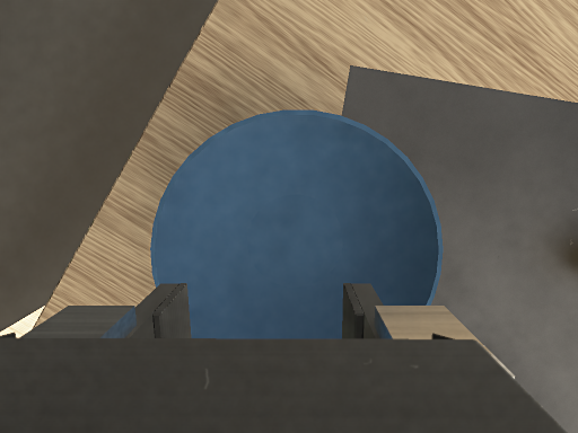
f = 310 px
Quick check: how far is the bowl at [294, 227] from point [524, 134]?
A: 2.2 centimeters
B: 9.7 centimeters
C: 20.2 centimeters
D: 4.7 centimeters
C

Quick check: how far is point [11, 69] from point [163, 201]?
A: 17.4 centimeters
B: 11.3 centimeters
A

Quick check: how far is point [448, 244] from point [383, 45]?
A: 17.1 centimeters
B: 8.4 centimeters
A

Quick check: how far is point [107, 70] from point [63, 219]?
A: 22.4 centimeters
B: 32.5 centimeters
A

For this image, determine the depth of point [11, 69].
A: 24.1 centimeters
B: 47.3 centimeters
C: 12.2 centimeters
A

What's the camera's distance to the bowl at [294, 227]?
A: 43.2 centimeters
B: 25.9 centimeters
B

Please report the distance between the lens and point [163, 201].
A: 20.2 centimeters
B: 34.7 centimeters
A

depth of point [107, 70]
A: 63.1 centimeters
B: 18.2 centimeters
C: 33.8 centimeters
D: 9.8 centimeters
C

